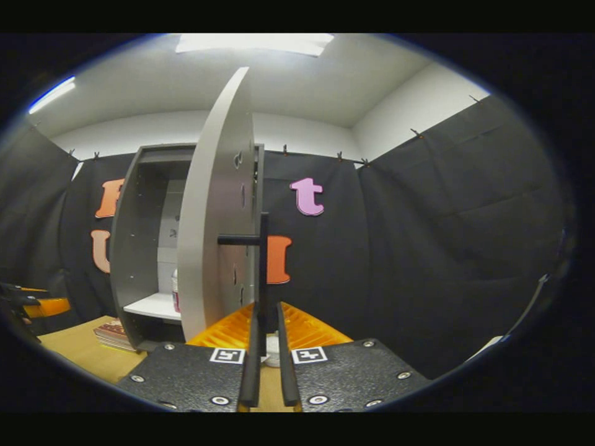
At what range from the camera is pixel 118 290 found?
347 mm

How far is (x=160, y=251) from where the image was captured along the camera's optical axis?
0.66m

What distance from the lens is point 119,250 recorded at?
0.37m

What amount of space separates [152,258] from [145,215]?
20.6 centimetres

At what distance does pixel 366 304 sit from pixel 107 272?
5.234 feet

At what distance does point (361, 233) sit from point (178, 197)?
104.4cm

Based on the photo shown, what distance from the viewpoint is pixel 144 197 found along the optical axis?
1.701 feet

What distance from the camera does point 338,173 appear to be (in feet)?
4.23

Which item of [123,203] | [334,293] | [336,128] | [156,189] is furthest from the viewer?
[336,128]

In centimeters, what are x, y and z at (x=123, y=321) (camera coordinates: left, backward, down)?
(50.3, -33.5, 34.2)

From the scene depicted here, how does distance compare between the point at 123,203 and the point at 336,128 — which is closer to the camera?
the point at 123,203

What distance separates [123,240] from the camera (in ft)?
1.29

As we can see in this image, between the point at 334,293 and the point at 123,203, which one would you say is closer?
the point at 123,203

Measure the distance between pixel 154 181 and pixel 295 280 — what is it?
86.9 centimetres

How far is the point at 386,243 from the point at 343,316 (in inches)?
21.36

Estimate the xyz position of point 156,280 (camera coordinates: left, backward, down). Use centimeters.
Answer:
(57.7, -62.7, 27.7)

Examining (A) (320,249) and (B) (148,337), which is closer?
(B) (148,337)

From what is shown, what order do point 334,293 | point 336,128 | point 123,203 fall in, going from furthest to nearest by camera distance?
point 336,128
point 334,293
point 123,203

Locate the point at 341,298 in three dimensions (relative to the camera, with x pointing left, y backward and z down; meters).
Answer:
(-0.273, -1.050, 0.490)

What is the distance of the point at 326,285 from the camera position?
104.7 cm

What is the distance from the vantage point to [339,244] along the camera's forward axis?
3.722 ft

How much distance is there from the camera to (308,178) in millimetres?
1230

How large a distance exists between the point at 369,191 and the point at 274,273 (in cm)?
86.1
